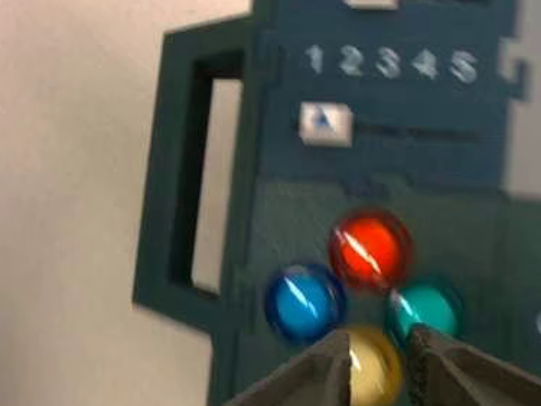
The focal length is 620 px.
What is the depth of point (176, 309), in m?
0.253
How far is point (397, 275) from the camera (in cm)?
23.9
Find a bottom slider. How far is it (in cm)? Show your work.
Position in the image: (326, 123)
Edges: (299, 122), (351, 126)
Size in the image = √((351 − 299)² + (126 − 122)²) = 52 px
Real size ≈ 2.0 cm
Depth = focal length × real size / size in the image = 620 × 2.0 / 52 = 23.8 cm
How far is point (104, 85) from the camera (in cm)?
36.0
